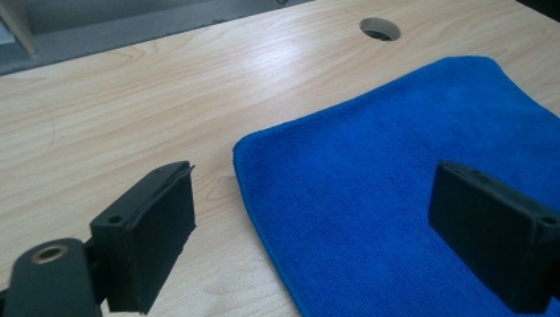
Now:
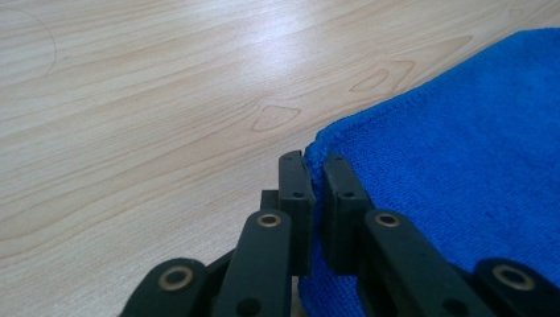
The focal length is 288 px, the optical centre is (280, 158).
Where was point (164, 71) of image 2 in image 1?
[140, 147]
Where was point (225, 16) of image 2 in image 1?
[195, 92]
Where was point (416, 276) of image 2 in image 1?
on the gripper
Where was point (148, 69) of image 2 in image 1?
[127, 145]
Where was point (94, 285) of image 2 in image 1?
out of view
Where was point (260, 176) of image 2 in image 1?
[209, 241]
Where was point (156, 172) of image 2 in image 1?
hidden
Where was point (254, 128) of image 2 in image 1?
[208, 198]
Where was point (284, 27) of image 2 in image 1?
[245, 100]
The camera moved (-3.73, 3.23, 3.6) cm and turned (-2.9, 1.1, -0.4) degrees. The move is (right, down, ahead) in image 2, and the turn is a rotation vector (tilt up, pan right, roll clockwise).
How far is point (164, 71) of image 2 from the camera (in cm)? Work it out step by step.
Same point in image 1: (140, 147)
Lens distortion: small
Corrected for the turn = (140, 147) rotated by (2.9, -1.1, 0.4) degrees = (133, 131)
Disparity in y = 131 - 71 = 60 px
Pixels from centre = 131 - 158 = -27 px
Depth = (focal length × move down - pixels from centre × move ahead) / disparity = (288 × 3.23 - (-27) × 3.6) / 60 = (930.24 - (-97.2)) / 60 = 1027.44 / 60 = 17.1 cm
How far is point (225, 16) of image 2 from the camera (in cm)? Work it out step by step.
Same point in image 1: (195, 92)
Lens distortion: small
Corrected for the turn = (195, 92) rotated by (2.9, -1.1, 0.4) degrees = (188, 75)
Disparity in y = 75 - 16 = 59 px
Pixels from centre = 75 - 158 = -83 px
Depth = (focal length × move down - pixels from centre × move ahead) / disparity = (288 × 3.23 - (-83) × 3.6) / 59 = (930.24 - (-298.8)) / 59 = 1229.04 / 59 = 20.8 cm
